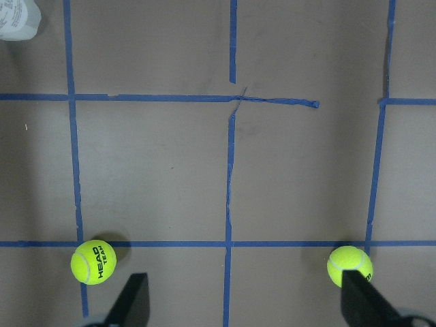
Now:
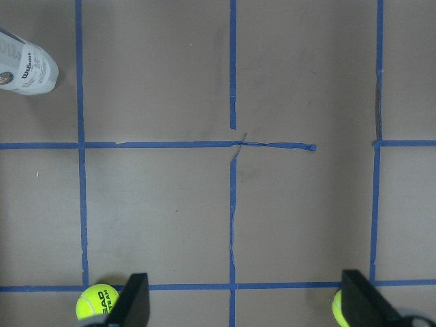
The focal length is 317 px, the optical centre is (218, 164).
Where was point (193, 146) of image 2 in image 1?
[189, 100]
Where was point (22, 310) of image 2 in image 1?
[17, 265]
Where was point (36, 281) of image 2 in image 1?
[30, 236]
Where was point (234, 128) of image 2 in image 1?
[234, 82]
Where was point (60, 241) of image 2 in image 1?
[52, 197]
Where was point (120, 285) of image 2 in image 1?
[115, 241]
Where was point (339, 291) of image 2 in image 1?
[335, 250]
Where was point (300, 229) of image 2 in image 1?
[299, 189]
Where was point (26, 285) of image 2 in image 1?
[20, 241]
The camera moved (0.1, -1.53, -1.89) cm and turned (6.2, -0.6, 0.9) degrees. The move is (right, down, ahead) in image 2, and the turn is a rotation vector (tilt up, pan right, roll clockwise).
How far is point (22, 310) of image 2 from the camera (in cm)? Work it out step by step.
Match in image 1: (17, 265)
Lens distortion: small
Corrected for the turn = (17, 265) rotated by (-6.2, 0.6, -0.9) degrees = (15, 307)
Parallax in x = 15 − 22 = -7 px, too small to triangulate
Estimated depth ≈ 52.4 cm
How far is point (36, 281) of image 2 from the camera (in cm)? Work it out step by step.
Match in image 1: (30, 236)
Lens distortion: small
Corrected for the turn = (30, 236) rotated by (-6.2, 0.6, -0.9) degrees = (30, 276)
Parallax in x = 30 − 36 = -6 px, too small to triangulate
Estimated depth ≈ 52.1 cm
